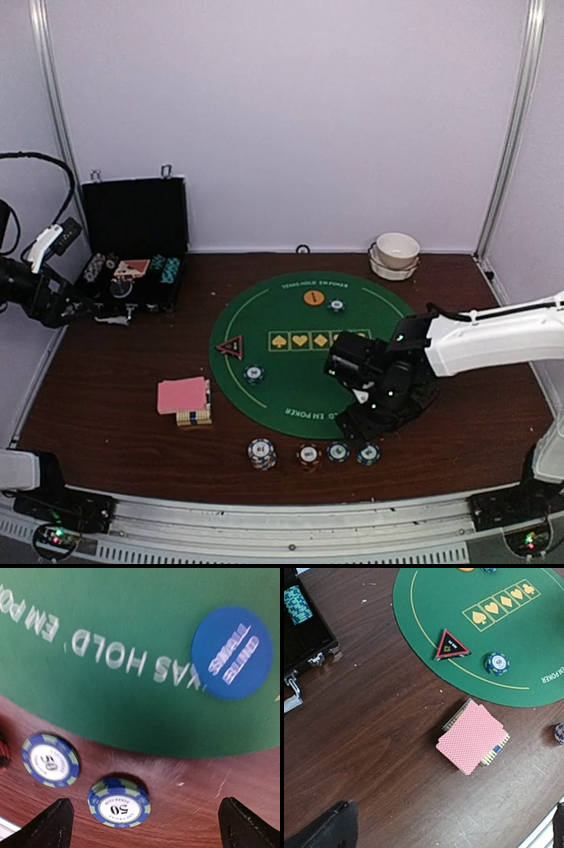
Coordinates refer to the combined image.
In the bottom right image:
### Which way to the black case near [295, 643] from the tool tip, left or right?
left

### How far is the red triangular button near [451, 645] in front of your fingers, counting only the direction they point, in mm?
354

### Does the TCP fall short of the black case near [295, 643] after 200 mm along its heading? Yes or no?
Yes

